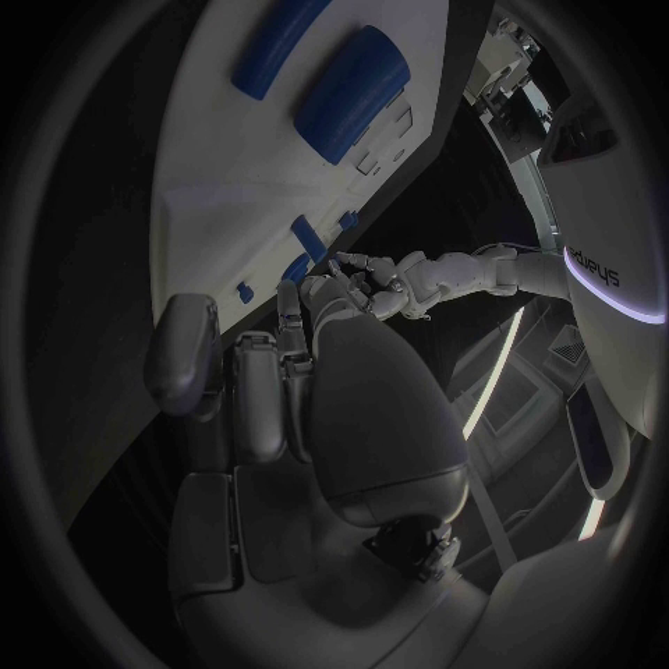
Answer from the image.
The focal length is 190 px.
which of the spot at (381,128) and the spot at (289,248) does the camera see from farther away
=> the spot at (289,248)
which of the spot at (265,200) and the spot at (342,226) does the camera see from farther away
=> the spot at (342,226)
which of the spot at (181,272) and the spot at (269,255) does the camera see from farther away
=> the spot at (269,255)
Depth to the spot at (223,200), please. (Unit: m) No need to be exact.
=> 0.08 meters
